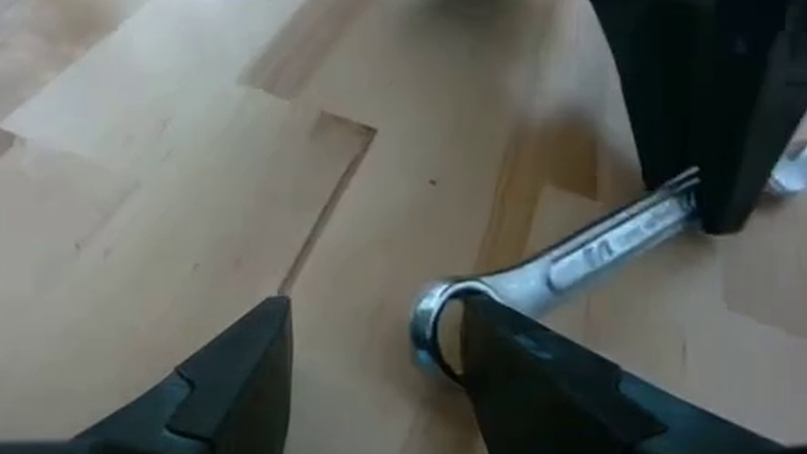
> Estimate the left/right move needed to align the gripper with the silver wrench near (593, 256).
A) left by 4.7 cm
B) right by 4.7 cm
B
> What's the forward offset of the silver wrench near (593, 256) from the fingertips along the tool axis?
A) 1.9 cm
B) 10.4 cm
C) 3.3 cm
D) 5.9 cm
A
